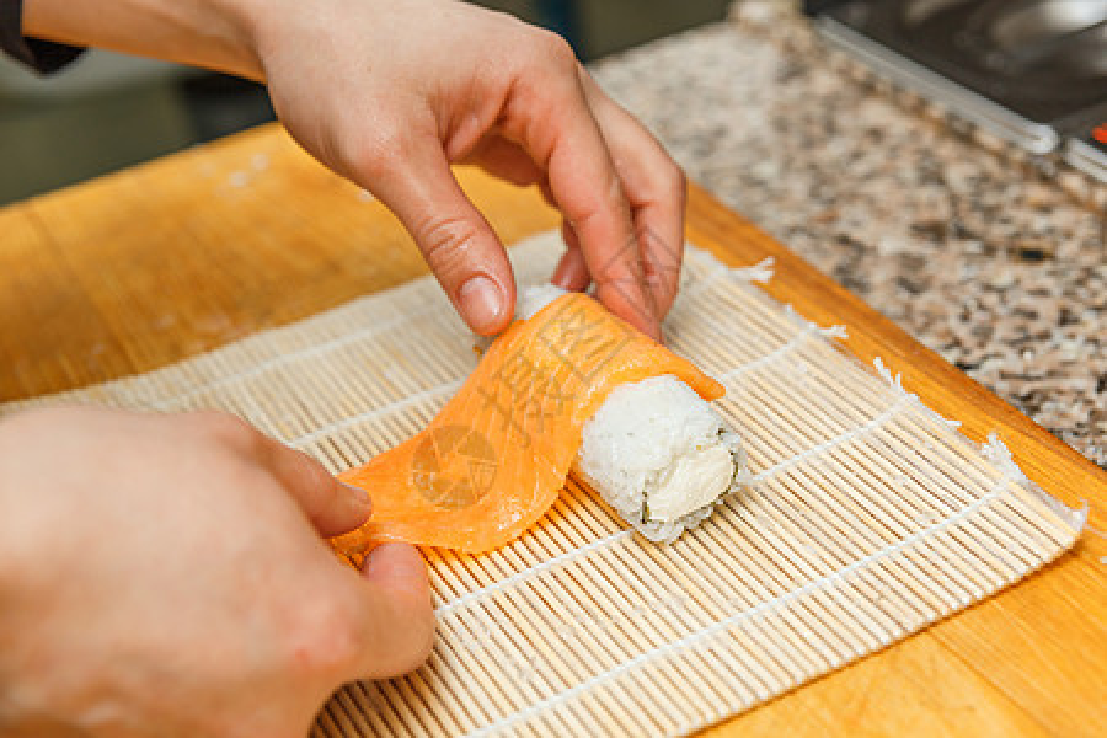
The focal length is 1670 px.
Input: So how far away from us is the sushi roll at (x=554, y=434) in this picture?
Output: 0.497 meters
